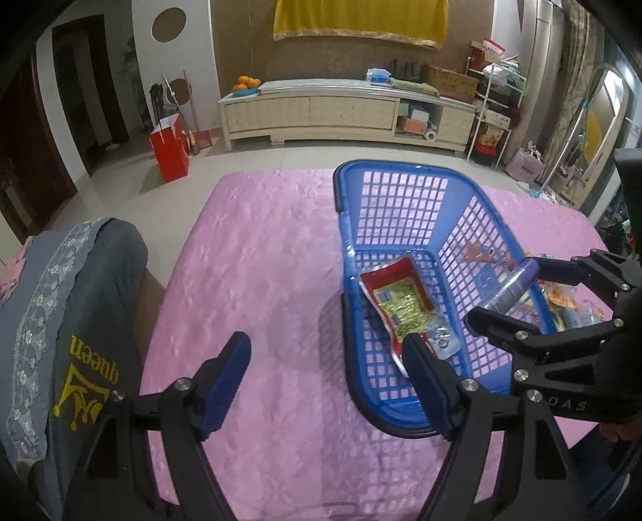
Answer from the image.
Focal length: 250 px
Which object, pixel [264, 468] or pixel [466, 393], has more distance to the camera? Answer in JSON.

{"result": "pixel [264, 468]"}

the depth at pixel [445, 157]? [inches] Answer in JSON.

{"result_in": 56.0}

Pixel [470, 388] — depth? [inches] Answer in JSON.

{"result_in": 2.6}

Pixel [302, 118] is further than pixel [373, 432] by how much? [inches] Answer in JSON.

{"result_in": 42.8}

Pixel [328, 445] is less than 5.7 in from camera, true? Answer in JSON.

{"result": false}

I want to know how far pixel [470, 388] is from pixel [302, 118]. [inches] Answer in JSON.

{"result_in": 61.1}

